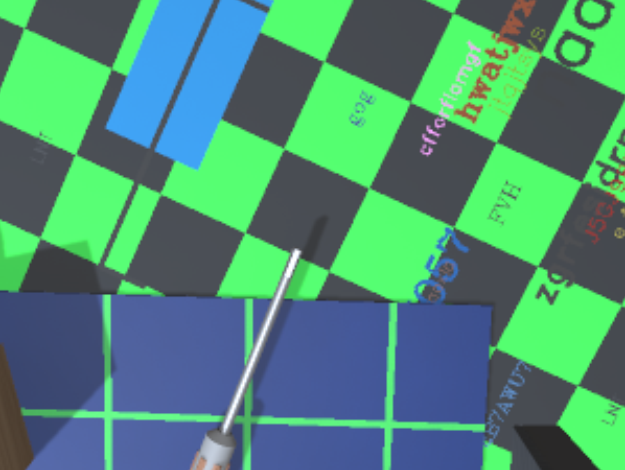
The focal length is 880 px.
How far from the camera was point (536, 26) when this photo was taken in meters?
0.287

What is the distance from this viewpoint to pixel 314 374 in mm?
306

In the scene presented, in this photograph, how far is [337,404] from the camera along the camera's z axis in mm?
307

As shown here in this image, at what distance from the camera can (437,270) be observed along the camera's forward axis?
300 mm

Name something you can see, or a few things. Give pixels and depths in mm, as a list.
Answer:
- screwdriver (212, 462): 299 mm

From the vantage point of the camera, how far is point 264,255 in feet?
0.983

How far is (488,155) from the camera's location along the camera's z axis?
11.57 inches

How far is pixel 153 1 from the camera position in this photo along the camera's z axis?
28.5 cm
